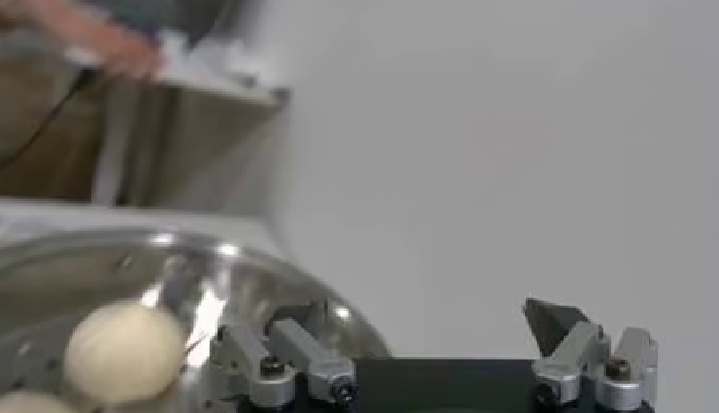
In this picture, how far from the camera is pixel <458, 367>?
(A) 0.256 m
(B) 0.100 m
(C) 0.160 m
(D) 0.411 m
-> (C) 0.160 m
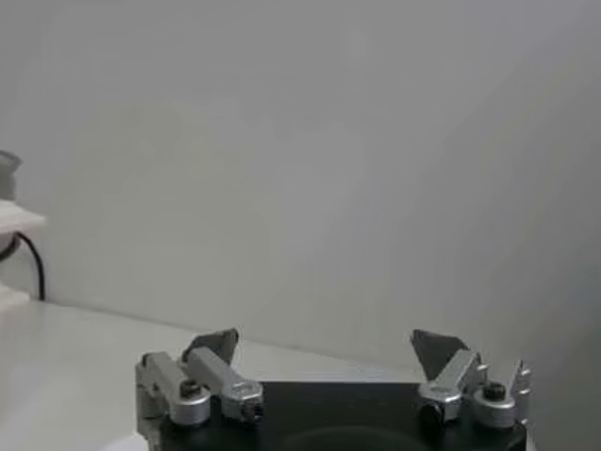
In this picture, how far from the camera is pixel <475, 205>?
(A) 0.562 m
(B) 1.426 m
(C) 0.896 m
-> (A) 0.562 m
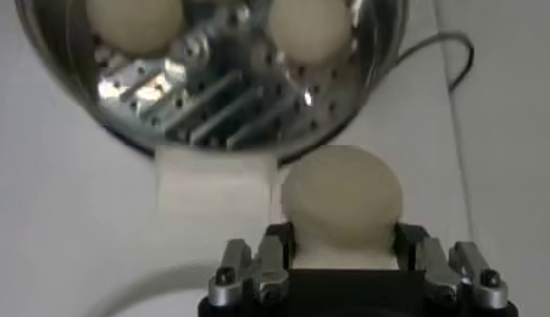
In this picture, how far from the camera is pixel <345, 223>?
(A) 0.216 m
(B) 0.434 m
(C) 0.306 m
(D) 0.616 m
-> (A) 0.216 m
